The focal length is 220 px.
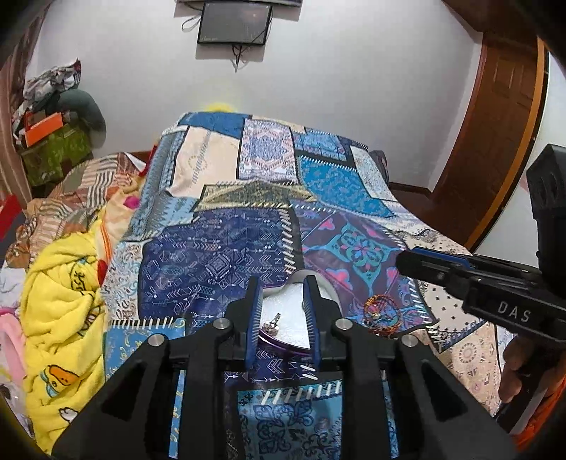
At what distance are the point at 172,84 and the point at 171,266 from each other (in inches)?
52.81

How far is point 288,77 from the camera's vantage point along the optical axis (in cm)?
113.3

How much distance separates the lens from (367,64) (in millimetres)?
1096

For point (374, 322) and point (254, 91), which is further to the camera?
point (254, 91)

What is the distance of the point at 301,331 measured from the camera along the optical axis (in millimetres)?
192

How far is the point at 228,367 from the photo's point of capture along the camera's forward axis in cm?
6.3

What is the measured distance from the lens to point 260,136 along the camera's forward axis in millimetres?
664

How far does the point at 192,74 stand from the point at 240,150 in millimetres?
917

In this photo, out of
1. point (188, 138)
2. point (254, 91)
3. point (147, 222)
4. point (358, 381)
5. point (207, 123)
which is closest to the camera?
point (358, 381)

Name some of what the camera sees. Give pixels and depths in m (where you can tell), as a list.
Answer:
- charm [273,322]: 0.193 m
- bracelet [380,312]

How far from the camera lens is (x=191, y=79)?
3.349 feet

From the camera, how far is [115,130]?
1.067 metres

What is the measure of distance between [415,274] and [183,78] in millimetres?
1475

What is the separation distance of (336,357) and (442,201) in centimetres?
231.5

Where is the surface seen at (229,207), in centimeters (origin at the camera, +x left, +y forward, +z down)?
(8.4, 33.0, -3.3)

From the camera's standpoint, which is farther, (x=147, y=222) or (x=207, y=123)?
(x=207, y=123)

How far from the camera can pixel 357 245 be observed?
31.5 centimetres

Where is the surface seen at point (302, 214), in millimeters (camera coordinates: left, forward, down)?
(-28, 336, -20)
